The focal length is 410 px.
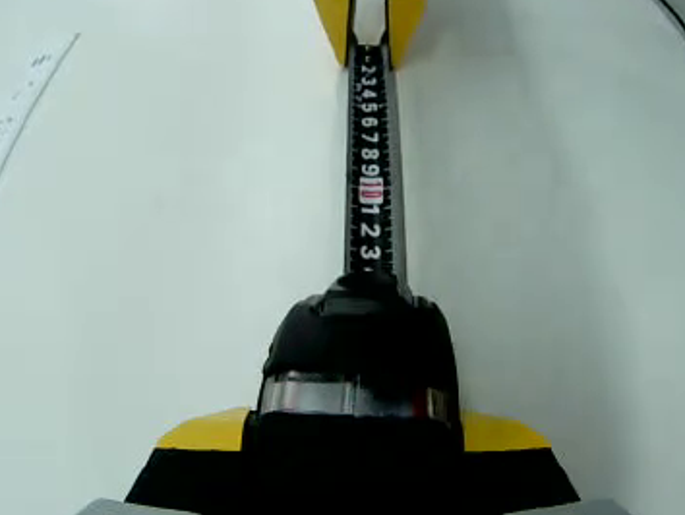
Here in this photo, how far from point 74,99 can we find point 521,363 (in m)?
0.332

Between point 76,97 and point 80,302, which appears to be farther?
point 76,97

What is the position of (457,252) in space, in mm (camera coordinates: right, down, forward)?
(50, -2, 176)

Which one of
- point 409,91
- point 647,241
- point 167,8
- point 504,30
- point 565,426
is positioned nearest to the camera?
point 565,426

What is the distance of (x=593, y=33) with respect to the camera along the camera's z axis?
0.781 feet

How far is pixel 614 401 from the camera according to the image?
14.2 cm

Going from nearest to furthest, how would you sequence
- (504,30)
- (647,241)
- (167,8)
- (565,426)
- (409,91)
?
(565,426) → (647,241) → (409,91) → (504,30) → (167,8)

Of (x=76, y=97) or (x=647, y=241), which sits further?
(x=76, y=97)

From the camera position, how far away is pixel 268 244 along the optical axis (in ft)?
0.605

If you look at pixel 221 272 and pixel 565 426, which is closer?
pixel 565 426

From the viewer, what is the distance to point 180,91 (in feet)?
0.766

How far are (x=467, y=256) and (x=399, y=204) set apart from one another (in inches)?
1.52

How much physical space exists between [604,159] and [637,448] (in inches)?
6.03

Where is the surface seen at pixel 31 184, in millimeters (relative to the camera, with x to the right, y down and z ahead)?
(-210, -41, 215)

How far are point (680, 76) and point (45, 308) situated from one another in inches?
18.05

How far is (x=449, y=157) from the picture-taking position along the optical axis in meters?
0.197

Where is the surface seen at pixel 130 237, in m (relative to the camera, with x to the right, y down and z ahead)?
(-0.109, -0.008, 0.192)

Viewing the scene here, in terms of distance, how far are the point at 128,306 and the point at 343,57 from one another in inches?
6.98

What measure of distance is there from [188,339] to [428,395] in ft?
0.410

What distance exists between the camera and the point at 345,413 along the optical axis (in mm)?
74

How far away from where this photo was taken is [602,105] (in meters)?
0.207

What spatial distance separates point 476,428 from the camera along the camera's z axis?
9.3cm

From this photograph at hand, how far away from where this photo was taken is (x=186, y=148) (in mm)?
213
